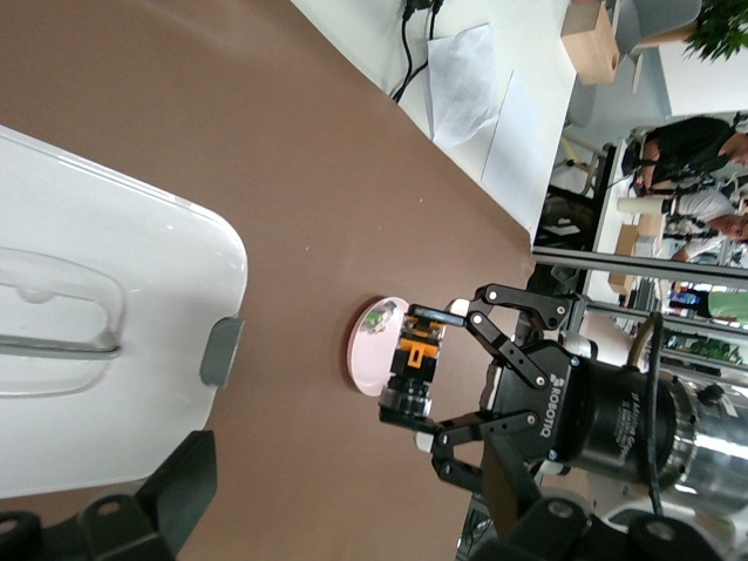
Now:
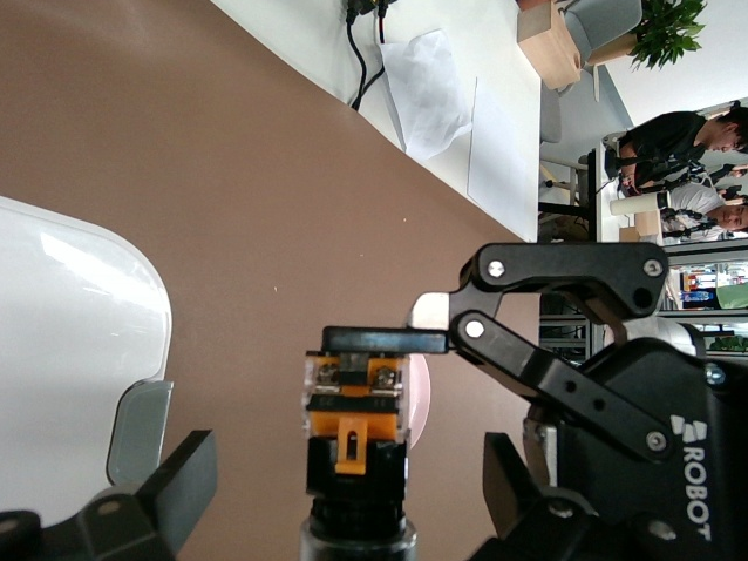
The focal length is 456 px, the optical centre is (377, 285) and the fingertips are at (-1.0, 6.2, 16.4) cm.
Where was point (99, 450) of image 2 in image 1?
[197, 360]
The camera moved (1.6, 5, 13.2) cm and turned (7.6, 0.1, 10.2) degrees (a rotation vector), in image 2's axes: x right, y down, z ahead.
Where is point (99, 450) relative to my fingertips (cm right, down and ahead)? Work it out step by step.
Same point in image 1: (197, 360)
Lens distortion: small
Without the rotation = (197, 360) rotated by (-7.6, -0.1, -10.2) degrees = (212, 456)
Shift in x = 212 - 99 = 113 px
Pixels from centre = 212 - 377 = -165 px
Depth = (focal length * move right - pixels from centre * move ahead) / shift = (456 * 1.6 - (-165) * 13.2) / 113 = (729.6 - (-2178)) / 113 = 2907.6 / 113 = 25.7 cm
Right of the camera ≈ -15.9 cm
Down from the camera ≈ 9.4 cm
From the fingertips = (right, down, depth) - fingertips = (-15.9, 9.4, 25.7) - (-1.0, 6.2, 16.4) = (-14.9, 3.2, 9.3) cm
Between the fingers? no
